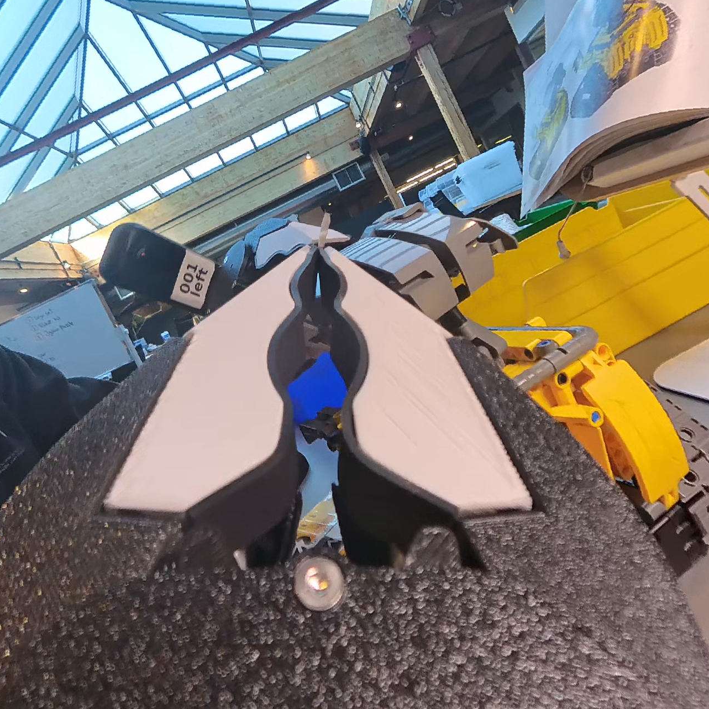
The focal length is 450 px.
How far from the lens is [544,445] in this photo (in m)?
0.078

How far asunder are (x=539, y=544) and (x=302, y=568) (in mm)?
32

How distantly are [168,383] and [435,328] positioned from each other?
0.057 metres

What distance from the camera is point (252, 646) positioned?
0.051 metres

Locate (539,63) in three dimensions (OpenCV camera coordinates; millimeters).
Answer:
(156, -251, 358)

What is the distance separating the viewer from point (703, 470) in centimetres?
20.9

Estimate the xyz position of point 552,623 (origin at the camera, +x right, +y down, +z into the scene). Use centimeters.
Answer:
(2.1, 2.8, 5.5)

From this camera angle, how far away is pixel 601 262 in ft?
1.291

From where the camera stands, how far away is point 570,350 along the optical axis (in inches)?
7.30

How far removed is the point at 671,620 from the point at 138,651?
6.0cm

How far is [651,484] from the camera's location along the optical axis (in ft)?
0.628

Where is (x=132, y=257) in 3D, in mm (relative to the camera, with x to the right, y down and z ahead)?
(-152, -69, 286)

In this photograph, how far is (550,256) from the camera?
1.973ft

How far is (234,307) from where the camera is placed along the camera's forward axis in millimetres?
103

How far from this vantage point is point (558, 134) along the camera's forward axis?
0.299 m

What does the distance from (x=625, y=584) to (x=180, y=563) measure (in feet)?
0.184
